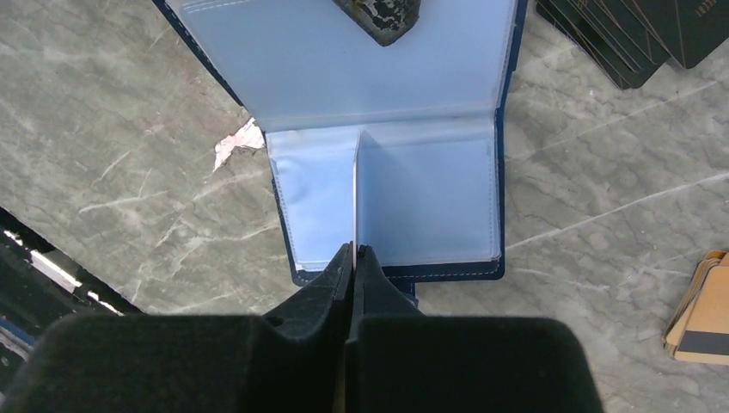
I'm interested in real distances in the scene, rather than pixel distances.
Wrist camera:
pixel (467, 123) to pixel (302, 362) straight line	5 in
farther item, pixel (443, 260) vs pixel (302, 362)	Pixel (443, 260)
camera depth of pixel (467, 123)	6 in
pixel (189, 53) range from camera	6 in
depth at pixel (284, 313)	3 in
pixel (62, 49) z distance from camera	6 in
